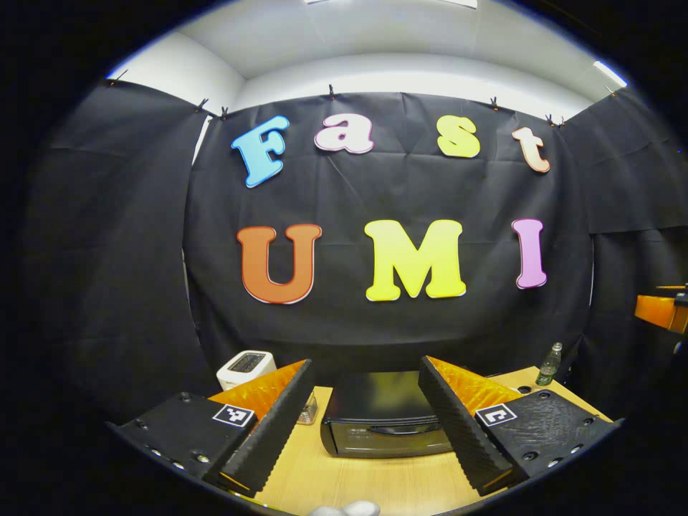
As seen in the photo, which lies farther from the camera: the glossy black electric oven at (383, 423) or the surface at (502, 246)? Reply in plain English.
Answer:
The surface at (502, 246), it's more distant.
Does the shiny white plastic toaster at (245, 368) lie beyond 29 inches of the camera?
Answer:
no
Estimate the real-world distance between the shiny white plastic toaster at (245, 368) and the glossy black electric oven at (383, 423). Roughly is fine. Reply in plain English.
Answer:
16 inches
Which one is more in the foreground, the surface at (193, 197) or the surface at (232, 371)? Reply in plain English.
Answer:
The surface at (232, 371) is in front.
How far off is the surface at (403, 218) from whoever took this picture? Roughly is fine. Reply in plain English.
Answer:
27 inches, roughly.
How far away from the viewer does the surface at (503, 326) sit? Roughly is fine. Reply in plain English.
Answer:
Maybe 24 inches.
